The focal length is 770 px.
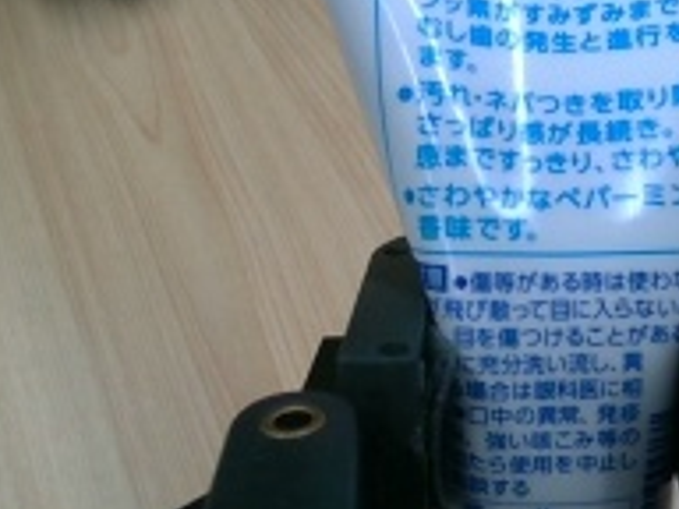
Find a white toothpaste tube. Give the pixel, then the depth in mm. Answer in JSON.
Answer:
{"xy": [556, 114], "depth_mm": 73}

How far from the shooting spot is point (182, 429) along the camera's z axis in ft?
0.749

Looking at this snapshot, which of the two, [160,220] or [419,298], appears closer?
[419,298]

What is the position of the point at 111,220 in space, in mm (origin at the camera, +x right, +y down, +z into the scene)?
(-73, -11, 270)

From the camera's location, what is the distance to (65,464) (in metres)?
0.227

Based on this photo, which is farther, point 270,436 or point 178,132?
point 178,132

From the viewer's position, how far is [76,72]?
31.0 cm

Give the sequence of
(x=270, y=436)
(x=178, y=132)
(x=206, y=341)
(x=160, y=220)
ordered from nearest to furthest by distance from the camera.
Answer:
1. (x=270, y=436)
2. (x=206, y=341)
3. (x=160, y=220)
4. (x=178, y=132)

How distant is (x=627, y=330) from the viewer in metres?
0.077

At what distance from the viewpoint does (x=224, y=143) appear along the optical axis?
28.3 centimetres

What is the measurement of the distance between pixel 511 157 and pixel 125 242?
0.680 ft

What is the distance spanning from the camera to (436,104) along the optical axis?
0.076 m

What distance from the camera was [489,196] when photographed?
0.077 m

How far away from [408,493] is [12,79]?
0.281 metres

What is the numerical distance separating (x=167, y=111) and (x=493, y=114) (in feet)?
0.773

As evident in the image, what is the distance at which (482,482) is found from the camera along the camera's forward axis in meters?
0.084

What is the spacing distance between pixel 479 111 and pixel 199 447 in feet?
0.564

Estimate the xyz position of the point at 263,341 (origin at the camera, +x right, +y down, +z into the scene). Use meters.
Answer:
(-0.022, 0.026, 0.240)
